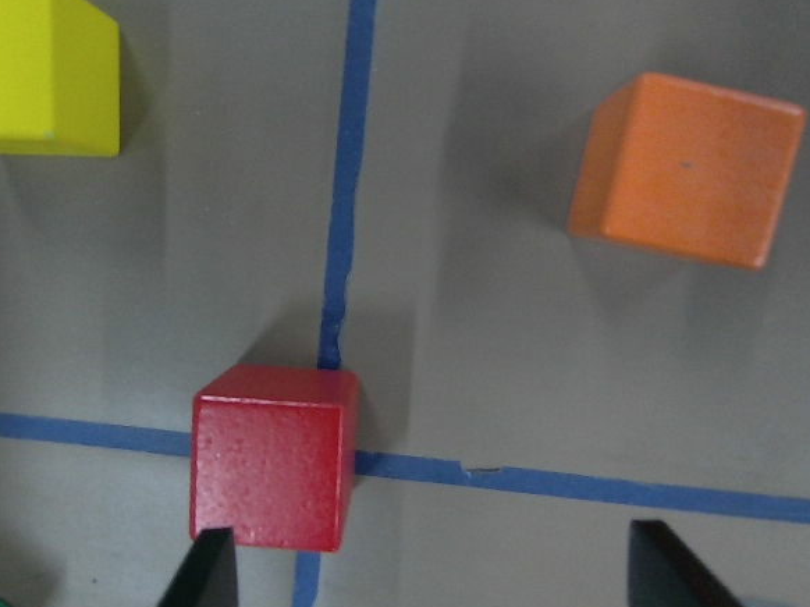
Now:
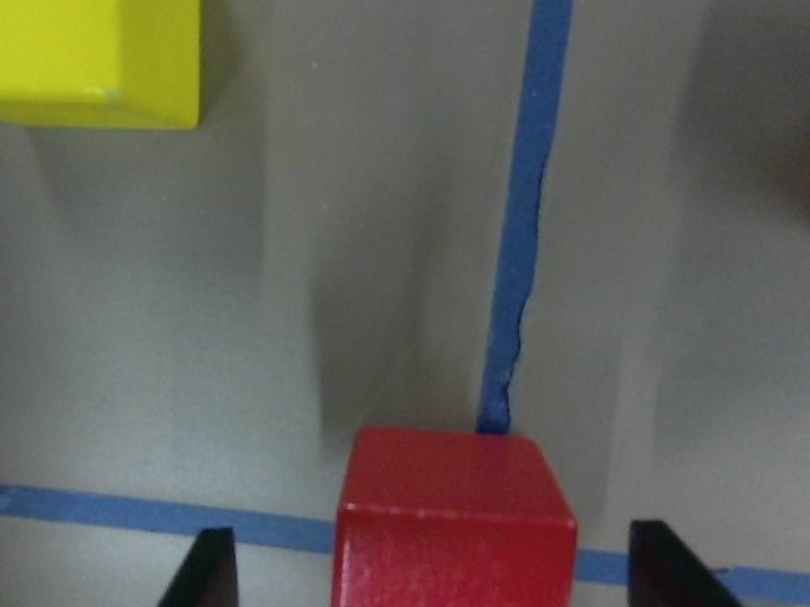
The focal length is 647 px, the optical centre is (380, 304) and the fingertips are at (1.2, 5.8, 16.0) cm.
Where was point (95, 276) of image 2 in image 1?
[49, 261]
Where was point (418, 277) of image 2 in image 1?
[273, 260]
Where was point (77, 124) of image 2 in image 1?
[35, 153]
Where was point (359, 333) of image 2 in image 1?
[234, 300]
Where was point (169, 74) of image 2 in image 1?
[93, 120]
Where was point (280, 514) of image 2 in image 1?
[182, 431]
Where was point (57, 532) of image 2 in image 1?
[20, 446]
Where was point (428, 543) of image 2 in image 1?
[252, 419]
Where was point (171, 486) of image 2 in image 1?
[103, 411]
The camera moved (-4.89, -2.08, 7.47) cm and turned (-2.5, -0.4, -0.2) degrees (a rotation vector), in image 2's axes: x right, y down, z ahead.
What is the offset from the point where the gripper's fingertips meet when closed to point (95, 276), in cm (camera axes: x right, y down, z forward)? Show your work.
Same point in image 1: (49, 261)
Lens distortion: small
Corrected for the turn = (49, 261) rotated by (2.5, 0.4, 0.2) degrees = (54, 232)
Disparity in y = 232 − 276 = -44 px
Pixels from centre = 232 − 304 = -72 px
Depth = (focal length × move down − pixels from centre × move ahead) / disparity = (647 × (-2.08) − (-72) × 7.47) / (-44) = (-1345.76 − (-537.84)) / (-44) = -807.92 / (-44) = 18.4 cm
Right of the camera = (x − centre x) × depth / focal length = (95 − 380) × 18.4 / 647 = -8.1 cm
Down from the camera = (y − centre y) × depth / focal length = (276 − 304) × 18.4 / 647 = -0.8 cm
Offset = (right, down, depth) − fingertips = (-8.1, -0.8, 18.4) − (1.2, 5.8, 16.0) = (-9.3, -6.6, 2.4) cm
Between the fingers? no
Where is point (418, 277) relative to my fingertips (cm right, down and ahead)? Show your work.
Same point in image 1: (273, 260)
Lens distortion: small
Corrected for the turn = (273, 260) rotated by (2.5, 0.4, 0.2) degrees = (277, 231)
Disparity in x = 277 − 418 = -141 px
Pixels from centre = 277 − 380 = -103 px
Depth = (focal length × move right − pixels from centre × move ahead) / disparity = (647 × (-4.89) − (-103) × 7.47) / (-141) = (-3163.83 − (-769.41)) / (-141) = -2394.42 / (-141) = 17.0 cm
Right of the camera = (x − centre x) × depth / focal length = (418 − 380) × 17.0 / 647 = 1.0 cm
Down from the camera = (y − centre y) × depth / focal length = (277 − 304) × 17.0 / 647 = -0.7 cm
Offset = (right, down, depth) − fingertips = (1.0, -0.7, 17.0) − (1.2, 5.8, 16.0) = (-0.2, -6.5, 1.0) cm
Between the fingers? no
